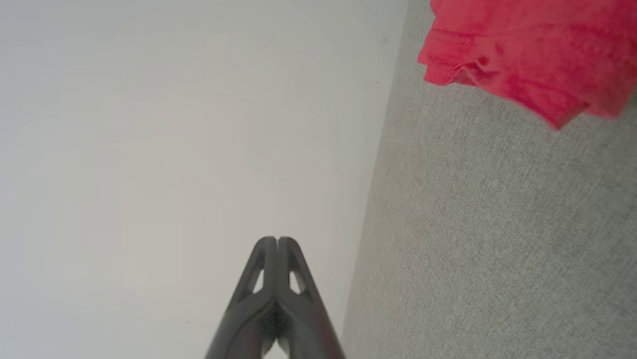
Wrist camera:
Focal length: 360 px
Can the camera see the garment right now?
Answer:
yes
